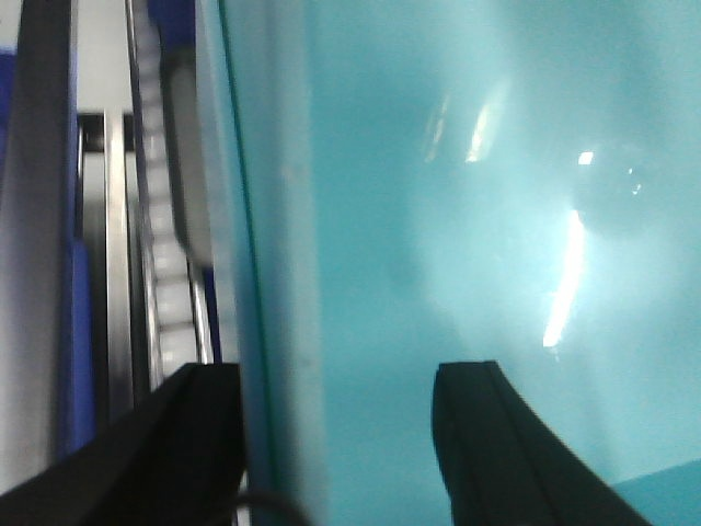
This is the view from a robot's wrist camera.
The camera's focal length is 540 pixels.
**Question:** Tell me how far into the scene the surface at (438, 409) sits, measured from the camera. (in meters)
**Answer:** About 0.100 m.

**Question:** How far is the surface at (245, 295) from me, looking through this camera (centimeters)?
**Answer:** About 10.9 cm.

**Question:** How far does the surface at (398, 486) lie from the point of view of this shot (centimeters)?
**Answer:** About 19.8 cm.

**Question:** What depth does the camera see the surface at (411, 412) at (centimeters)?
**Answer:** About 20.3 cm.

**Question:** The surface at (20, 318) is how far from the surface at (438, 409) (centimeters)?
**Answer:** About 27.8 cm.

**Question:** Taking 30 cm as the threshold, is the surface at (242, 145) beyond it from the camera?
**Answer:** No.

